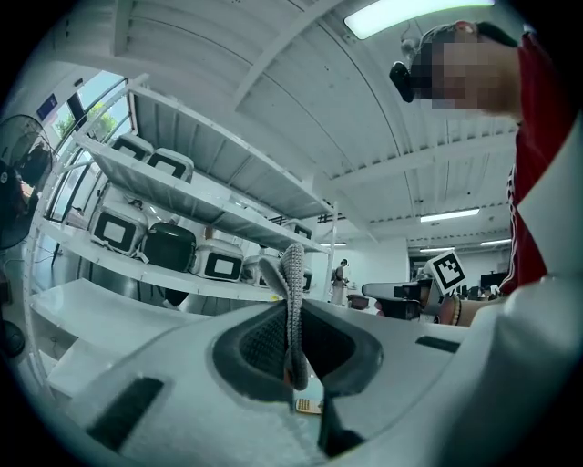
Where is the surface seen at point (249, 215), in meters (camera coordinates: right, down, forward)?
(-0.251, -0.109, 0.750)

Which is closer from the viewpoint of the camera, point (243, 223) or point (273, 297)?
point (273, 297)

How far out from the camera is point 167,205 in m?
0.869

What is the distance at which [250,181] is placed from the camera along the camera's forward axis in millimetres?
1196

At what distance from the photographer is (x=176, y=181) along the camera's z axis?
19.23 inches

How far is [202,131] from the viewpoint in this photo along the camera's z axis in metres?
0.681

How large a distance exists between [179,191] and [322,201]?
1.129m

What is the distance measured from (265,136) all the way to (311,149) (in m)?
0.725

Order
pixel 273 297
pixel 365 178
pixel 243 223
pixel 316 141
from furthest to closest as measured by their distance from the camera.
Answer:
pixel 365 178, pixel 316 141, pixel 243 223, pixel 273 297

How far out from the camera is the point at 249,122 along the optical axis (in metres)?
1.469

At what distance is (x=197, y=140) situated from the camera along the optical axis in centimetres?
75.0

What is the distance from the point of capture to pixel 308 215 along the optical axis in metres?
1.664

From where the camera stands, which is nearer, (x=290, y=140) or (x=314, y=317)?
(x=314, y=317)

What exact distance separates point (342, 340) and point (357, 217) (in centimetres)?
384.8

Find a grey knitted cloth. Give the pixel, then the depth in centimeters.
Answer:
(292,273), 9.7 centimeters

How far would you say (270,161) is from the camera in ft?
2.894

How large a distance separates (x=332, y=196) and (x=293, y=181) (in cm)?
174.8

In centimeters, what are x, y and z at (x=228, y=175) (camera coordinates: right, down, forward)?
(-60.8, -55.2, 114.9)
